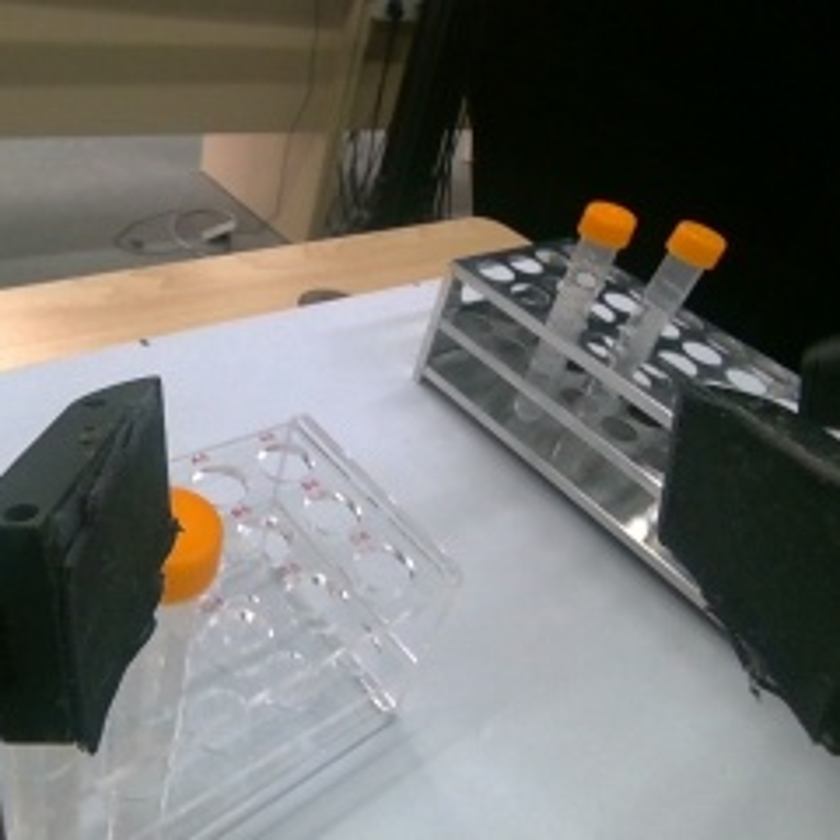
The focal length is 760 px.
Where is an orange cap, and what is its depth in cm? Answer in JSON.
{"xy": [194, 565], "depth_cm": 13.7}
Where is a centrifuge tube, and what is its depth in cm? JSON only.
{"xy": [698, 246], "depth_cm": 31.4}
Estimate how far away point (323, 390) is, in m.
0.394
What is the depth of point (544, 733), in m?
0.264
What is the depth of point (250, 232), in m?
2.078
